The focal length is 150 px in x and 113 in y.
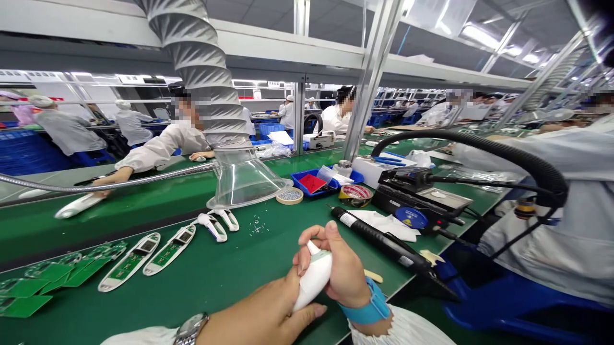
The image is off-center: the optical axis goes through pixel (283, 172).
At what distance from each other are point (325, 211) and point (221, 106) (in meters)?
0.392

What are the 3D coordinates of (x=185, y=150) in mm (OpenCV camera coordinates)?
(-599, -182, 921)

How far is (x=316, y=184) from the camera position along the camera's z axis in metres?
0.465

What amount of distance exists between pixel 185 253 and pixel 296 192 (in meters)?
0.326

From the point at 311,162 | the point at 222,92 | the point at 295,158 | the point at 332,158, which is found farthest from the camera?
the point at 332,158

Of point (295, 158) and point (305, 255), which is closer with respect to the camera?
point (305, 255)

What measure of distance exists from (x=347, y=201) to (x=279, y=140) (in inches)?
29.84

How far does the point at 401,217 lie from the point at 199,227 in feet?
1.596

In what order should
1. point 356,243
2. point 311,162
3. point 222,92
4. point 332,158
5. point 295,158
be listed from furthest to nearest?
point 332,158 → point 311,162 → point 295,158 → point 356,243 → point 222,92

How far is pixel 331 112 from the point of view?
4.276 feet

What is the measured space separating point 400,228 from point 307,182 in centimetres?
27.2

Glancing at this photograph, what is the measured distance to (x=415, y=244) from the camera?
0.316 m

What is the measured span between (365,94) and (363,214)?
445 mm

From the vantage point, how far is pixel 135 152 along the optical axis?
2.069 feet

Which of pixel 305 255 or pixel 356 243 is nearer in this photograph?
pixel 305 255

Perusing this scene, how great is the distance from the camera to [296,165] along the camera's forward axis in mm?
942

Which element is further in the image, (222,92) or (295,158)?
(295,158)

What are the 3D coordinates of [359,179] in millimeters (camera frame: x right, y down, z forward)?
(263, 29, 520)

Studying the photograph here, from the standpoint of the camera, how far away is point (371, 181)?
20.03 inches

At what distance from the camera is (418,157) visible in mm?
541

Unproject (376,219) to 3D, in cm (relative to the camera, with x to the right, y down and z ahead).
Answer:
(23.4, 15.6, 37.5)

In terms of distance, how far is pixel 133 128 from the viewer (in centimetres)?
253.8

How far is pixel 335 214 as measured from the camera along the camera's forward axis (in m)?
0.381
